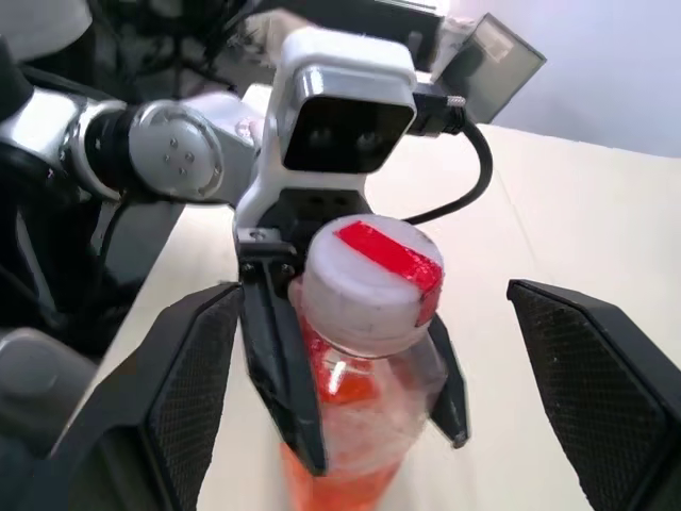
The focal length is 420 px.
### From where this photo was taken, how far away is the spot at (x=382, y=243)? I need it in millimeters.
113

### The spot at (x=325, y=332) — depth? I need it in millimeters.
113

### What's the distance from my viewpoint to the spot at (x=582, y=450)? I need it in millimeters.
74

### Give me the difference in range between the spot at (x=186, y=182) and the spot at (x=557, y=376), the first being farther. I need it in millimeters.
169

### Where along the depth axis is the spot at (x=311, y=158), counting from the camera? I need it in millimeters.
159

